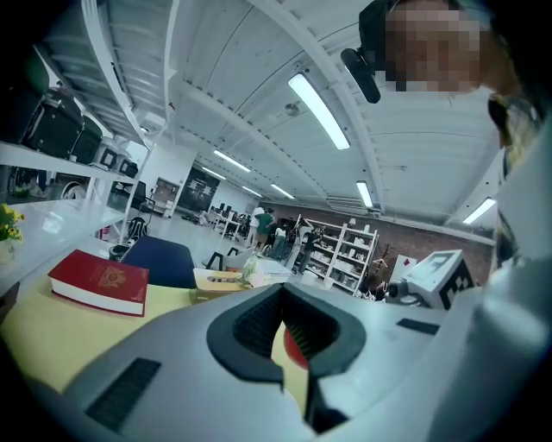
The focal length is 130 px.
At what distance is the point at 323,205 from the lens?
4.807m

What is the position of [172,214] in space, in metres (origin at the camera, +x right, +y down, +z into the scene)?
(-3.955, -0.209, 4.057)

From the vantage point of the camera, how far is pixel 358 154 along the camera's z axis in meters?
2.066

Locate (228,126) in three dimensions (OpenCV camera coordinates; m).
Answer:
(-1.176, -2.183, 2.545)

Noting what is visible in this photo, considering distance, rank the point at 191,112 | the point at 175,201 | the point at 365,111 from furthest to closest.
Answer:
the point at 175,201
the point at 191,112
the point at 365,111

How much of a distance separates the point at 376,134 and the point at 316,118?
37.82 inches

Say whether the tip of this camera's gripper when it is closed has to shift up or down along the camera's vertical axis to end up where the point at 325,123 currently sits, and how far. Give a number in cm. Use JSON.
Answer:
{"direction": "up", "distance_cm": 126.5}

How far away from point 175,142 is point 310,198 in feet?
17.743

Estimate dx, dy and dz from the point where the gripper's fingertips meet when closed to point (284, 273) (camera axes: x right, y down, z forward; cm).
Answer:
(9.1, 90.1, 213.3)

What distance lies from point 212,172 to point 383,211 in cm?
603.0

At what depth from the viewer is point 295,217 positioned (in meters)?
5.305

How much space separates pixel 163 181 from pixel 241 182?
9.572 ft

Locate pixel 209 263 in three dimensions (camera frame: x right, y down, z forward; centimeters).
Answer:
(-76.1, 47.8, 129.2)

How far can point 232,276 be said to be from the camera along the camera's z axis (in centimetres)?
46.7

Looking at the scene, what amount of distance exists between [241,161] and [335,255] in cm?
443.3

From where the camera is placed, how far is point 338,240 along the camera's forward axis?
3.920 metres

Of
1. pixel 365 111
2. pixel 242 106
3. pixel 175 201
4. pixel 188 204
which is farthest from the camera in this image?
pixel 188 204

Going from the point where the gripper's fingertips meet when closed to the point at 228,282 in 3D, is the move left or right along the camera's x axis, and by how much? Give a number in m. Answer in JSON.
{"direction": "left", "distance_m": 0.181}

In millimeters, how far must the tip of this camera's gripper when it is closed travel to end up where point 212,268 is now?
1532

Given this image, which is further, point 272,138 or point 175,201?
point 175,201

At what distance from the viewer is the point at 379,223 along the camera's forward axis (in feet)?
11.680

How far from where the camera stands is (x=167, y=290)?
0.338 metres

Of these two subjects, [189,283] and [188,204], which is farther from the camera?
[188,204]

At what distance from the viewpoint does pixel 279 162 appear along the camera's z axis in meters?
3.493

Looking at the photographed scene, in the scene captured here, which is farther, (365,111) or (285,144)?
(285,144)

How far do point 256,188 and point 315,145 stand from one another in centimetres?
306.4

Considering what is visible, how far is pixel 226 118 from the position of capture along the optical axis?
2046 millimetres
